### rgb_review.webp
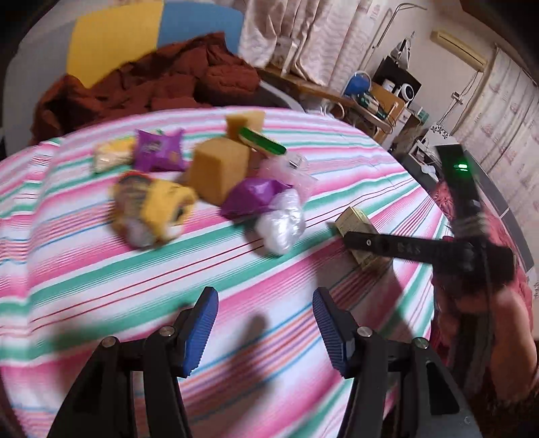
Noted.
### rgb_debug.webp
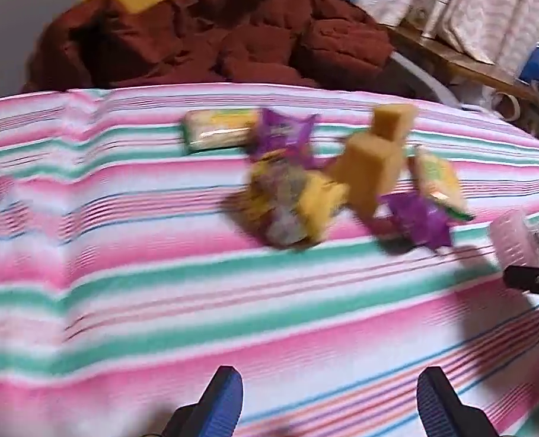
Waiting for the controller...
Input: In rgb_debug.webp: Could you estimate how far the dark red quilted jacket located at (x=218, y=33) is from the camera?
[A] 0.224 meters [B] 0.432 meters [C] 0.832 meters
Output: [C] 0.832 meters
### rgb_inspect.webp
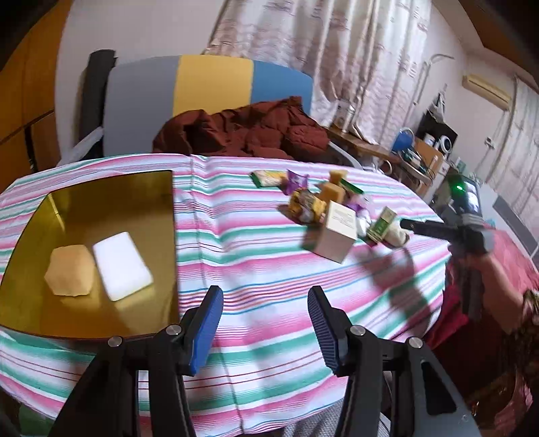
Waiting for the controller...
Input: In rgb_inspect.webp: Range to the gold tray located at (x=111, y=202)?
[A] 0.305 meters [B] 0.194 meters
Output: [A] 0.305 meters
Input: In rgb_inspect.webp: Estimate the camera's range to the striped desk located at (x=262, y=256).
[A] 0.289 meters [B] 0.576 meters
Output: [A] 0.289 meters
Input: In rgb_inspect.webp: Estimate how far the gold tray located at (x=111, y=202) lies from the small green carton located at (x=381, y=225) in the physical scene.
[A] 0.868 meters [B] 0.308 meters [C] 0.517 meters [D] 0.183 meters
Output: [C] 0.517 meters
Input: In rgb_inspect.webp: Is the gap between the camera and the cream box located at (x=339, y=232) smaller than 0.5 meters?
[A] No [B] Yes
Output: [B] Yes
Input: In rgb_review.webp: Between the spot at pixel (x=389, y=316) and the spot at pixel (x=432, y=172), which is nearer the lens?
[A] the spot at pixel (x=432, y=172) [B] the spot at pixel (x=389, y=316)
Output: [B] the spot at pixel (x=389, y=316)
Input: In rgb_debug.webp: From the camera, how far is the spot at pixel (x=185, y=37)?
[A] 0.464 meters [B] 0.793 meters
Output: [B] 0.793 meters
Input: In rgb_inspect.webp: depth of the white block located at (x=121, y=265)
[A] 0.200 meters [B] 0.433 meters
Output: [A] 0.200 meters
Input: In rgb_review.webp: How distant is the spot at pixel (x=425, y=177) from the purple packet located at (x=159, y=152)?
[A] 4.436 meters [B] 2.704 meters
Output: [B] 2.704 meters
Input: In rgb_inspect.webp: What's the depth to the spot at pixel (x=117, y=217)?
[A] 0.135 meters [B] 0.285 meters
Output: [B] 0.285 meters
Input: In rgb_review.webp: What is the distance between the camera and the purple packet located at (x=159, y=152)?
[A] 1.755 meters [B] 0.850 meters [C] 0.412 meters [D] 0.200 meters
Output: [D] 0.200 meters
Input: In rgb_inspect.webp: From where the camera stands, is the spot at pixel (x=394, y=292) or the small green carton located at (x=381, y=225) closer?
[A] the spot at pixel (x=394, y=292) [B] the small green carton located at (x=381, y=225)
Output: [A] the spot at pixel (x=394, y=292)
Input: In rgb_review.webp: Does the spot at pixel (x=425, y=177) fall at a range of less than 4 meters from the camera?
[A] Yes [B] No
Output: [A] Yes
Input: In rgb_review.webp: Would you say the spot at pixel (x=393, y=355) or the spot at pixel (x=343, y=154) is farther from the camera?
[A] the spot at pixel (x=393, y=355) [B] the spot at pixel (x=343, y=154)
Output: [B] the spot at pixel (x=343, y=154)
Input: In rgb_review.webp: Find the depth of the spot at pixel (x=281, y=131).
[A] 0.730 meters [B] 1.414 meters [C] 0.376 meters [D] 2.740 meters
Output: [C] 0.376 meters
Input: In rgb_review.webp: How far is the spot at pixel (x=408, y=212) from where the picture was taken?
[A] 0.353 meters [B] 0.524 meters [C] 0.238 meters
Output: [A] 0.353 meters
